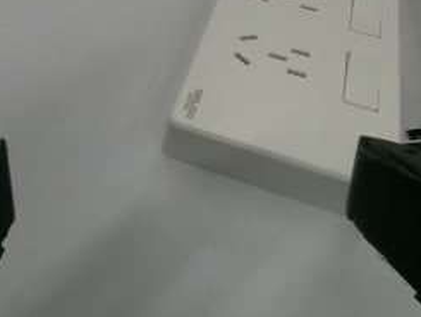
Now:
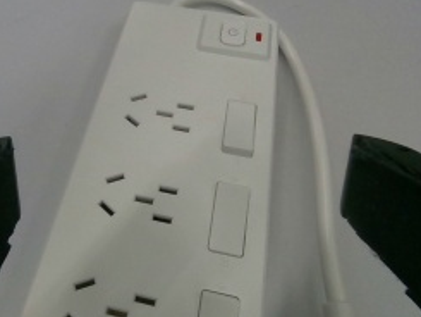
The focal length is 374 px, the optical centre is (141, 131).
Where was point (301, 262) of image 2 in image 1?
[413, 75]
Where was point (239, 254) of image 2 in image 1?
[375, 35]
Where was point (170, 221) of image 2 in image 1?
[316, 10]
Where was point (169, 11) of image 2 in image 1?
out of view
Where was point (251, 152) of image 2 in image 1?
out of view
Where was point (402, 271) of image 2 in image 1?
on the gripper
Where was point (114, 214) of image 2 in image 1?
[268, 0]
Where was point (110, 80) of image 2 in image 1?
out of view
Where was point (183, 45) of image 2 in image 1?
out of view
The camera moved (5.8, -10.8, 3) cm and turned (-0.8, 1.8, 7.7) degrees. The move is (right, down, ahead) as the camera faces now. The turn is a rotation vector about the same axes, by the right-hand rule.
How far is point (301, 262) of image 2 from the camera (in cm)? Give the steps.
Match in image 1: (413, 75)
Lens distortion: small
Corrected for the turn = (413, 75) rotated by (0.8, -1.8, -7.7) degrees = (386, 36)
Shift in y = 36 - 262 = -226 px
Pixels from centre = 36 - 131 = -95 px
Depth = (focal length * move down - pixels from centre * move ahead) / shift = (374 * (-10.8) - (-95) * 3) / (-226) = (-4039.2 - (-285)) / (-226) = -3754.2 / (-226) = 16.6 cm
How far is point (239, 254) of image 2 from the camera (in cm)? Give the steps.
Match in image 1: (375, 35)
Lens distortion: small
Corrected for the turn = (375, 35) rotated by (0.8, -1.8, -7.7) degrees = (345, 2)
Shift in y = 2 - 254 = -252 px
Pixels from centre = 2 - 131 = -129 px
Depth = (focal length * move down - pixels from centre * move ahead) / shift = (374 * (-10.8) - (-129) * 3) / (-252) = (-4039.2 - (-387)) / (-252) = -3652.2 / (-252) = 14.5 cm
